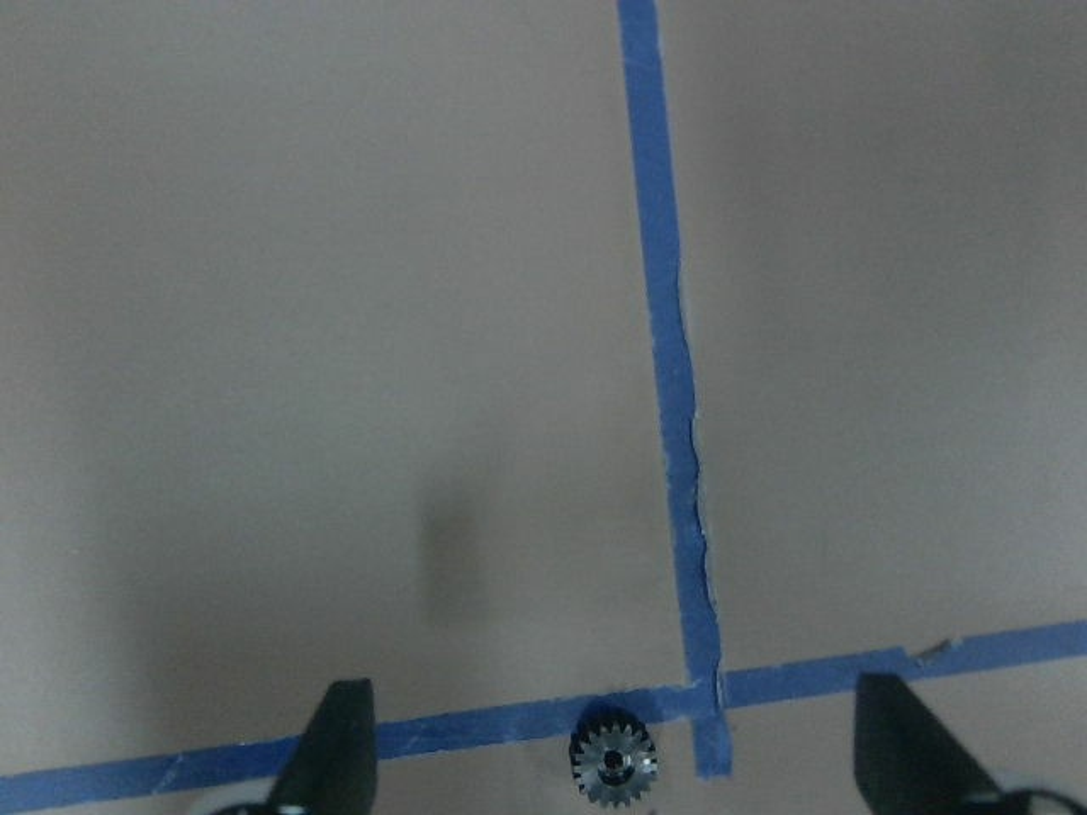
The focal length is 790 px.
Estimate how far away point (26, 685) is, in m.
0.197
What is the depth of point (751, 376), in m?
0.205
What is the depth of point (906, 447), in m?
0.208
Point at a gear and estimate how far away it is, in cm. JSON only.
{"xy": [613, 754], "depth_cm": 20.1}
